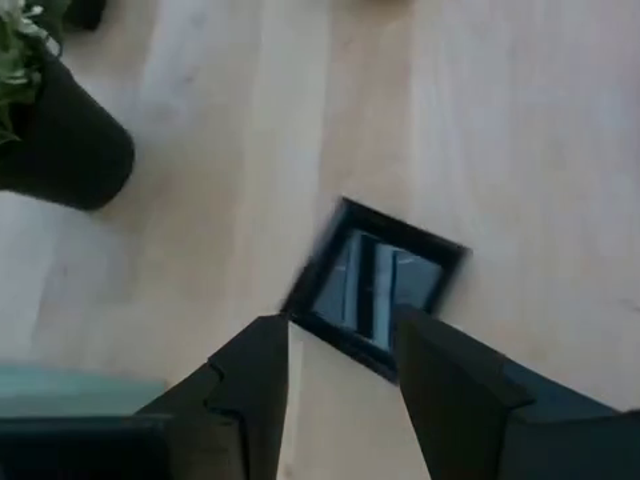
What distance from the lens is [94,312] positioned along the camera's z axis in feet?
0.815

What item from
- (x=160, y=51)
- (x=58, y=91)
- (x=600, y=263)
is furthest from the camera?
(x=160, y=51)

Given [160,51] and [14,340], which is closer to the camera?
[14,340]

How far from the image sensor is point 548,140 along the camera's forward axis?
7.47 inches

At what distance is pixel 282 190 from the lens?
0.229m

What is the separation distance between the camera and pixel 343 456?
17.9 cm

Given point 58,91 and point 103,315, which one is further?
point 103,315

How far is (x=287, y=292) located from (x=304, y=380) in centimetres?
4.2

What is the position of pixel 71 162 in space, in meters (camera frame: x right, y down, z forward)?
(-0.139, -0.044, 0.233)

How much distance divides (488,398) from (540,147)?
0.158m

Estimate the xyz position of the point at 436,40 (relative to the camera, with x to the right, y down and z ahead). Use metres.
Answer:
(0.059, -0.102, 0.224)

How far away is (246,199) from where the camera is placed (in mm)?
235

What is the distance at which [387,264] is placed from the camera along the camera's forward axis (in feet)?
0.645

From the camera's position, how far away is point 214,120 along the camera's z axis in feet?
0.858

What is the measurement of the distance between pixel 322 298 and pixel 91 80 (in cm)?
25.6

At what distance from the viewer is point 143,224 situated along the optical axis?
0.842 feet

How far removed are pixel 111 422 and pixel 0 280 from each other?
0.326m

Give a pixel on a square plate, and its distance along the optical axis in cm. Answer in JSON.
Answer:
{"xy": [379, 283], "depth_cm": 19.5}
